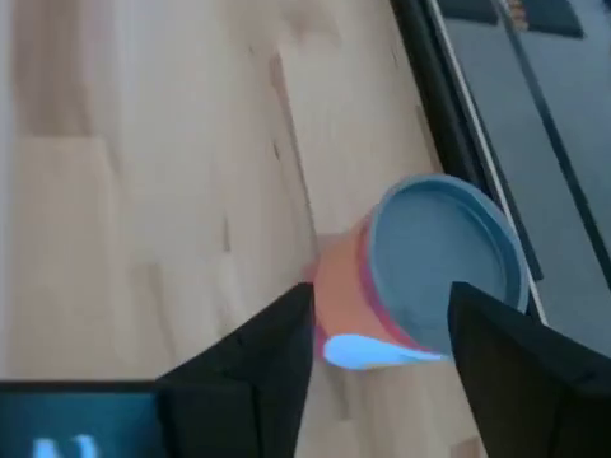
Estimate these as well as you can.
Prompt: How far does the camera sit from the red-orange can at 421,286?
[1] 14.4 centimeters
[2] 9.8 centimeters
[3] 6.7 centimeters
[4] 21.0 centimeters
Response: 1

Prompt: Would you say the surface at 43,305 is behind the surface at 1,47, depth-wise, from the camera's view?
[1] Yes
[2] No
Response: 2

Prompt: Is distance camera to the surface at 308,103 smaller than 60 centimeters?
[1] No
[2] Yes
Response: 2

Prompt: Give an estimate of the distance between the surface at 50,180 and the surface at 171,300.
[1] 7.9 centimeters
[2] 11.1 centimeters
Response: 1

